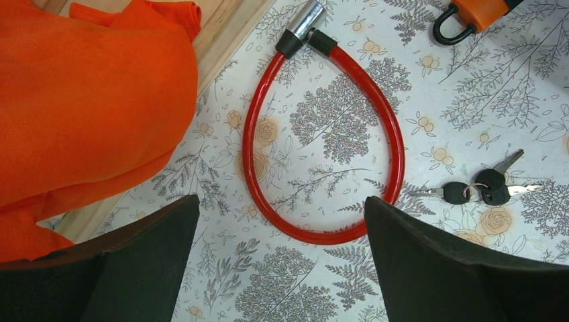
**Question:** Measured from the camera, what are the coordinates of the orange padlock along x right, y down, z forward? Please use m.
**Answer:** 0.176, -0.137, 0.260

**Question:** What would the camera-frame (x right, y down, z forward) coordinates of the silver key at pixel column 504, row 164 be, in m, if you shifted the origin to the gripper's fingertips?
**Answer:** 0.214, -0.018, 0.126

